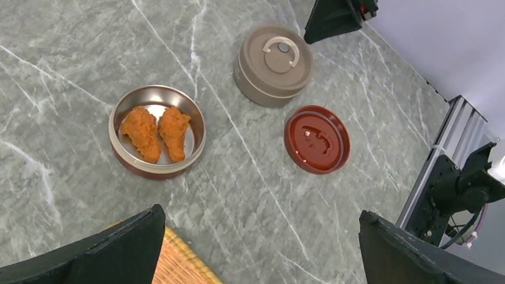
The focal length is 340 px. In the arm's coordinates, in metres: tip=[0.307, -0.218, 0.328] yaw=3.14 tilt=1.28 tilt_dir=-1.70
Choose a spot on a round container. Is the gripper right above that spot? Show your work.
Round container: at (272, 70)
Spot straight below the gripper: (173, 275)
Offset right in the picture ≈ 0.102 m
Offset up in the picture ≈ 0.291 m
Picture right, in the arm's axes = (cos(yaw), sin(yaw)) = (cos(3.14), sin(3.14)) = (-1.000, 0.002)
Picture up, in the arm's axes = (-sin(yaw), cos(yaw)) = (-0.002, -1.000)
Move = offset right × picture right + offset up × picture up = 0.102 × (-1.000, 0.002) + 0.291 × (-0.002, -1.000) = (-0.103, -0.291) m
Goal = tip + move = (0.307, -0.218) + (-0.103, -0.291) = (0.204, -0.509) m
Distance to move = √((-0.103)² + (-0.291)²) = 0.309 m
Lined up (within 0.02 m)? 0.309 ≥ 0.02, so no
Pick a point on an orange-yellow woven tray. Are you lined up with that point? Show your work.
Orange-yellow woven tray: at (183, 280)
Spot straight below the gripper: (173, 275)
Offset right in the picture ≈ 0.013 m
Offset up in the picture ≈ -0.006 m
Picture right, in the arm's axes = (cos(yaw), sin(yaw)) = (cos(3.14), sin(3.14)) = (-1.000, 0.002)
Picture up, in the arm's axes = (-sin(yaw), cos(yaw)) = (-0.002, -1.000)
Move = offset right × picture right + offset up × picture up = 0.013 × (-1.000, 0.002) + (-0.006) × (-0.002, -1.000) = (-0.013, 0.006) m
Goal = tip + move = (0.307, -0.218) + (-0.013, 0.006) = (0.294, -0.212) m
Distance to move = √((-0.013)² + 0.006²) = 0.014 m
Lined up (within 0.02 m)? 0.014 < 0.02, so yes
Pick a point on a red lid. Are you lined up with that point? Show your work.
Red lid: at (316, 137)
Spot straight below the gripper: (173, 275)
Offset right in the picture ≈ 0.206 m
Offset up in the picture ≈ 0.231 m
Picture right, in the arm's axes = (cos(yaw), sin(yaw)) = (cos(3.14), sin(3.14)) = (-1.000, 0.002)
Picture up, in the arm's axes = (-sin(yaw), cos(yaw)) = (-0.002, -1.000)
Move = offset right × picture right + offset up × picture up = 0.206 × (-1.000, 0.002) + 0.231 × (-0.002, -1.000) = (-0.206, -0.231) m
Goal = tip + move = (0.307, -0.218) + (-0.206, -0.231) = (0.101, -0.449) m
Distance to move = √((-0.206)² + (-0.231)²) = 0.310 m
Lined up (within 0.02 m)? 0.310 ≥ 0.02, so no
